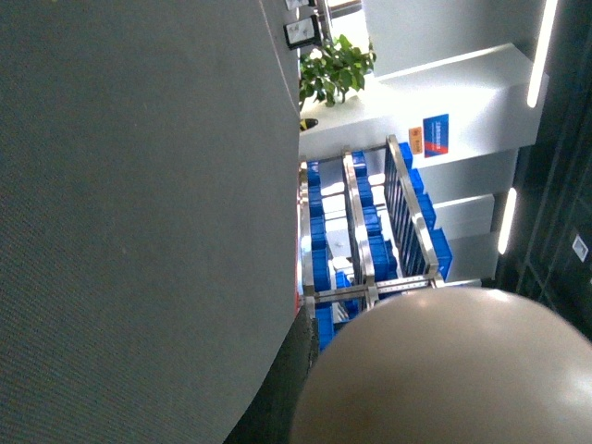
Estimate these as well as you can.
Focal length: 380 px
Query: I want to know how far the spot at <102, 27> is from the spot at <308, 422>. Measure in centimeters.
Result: 35.5 centimeters
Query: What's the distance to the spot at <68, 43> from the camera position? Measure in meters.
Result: 0.264 meters
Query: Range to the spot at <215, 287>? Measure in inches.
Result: 16.7 inches
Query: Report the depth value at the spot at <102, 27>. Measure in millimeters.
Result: 306 millimeters
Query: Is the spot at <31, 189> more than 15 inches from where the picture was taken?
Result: Nope
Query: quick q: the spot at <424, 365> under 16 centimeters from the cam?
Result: Yep
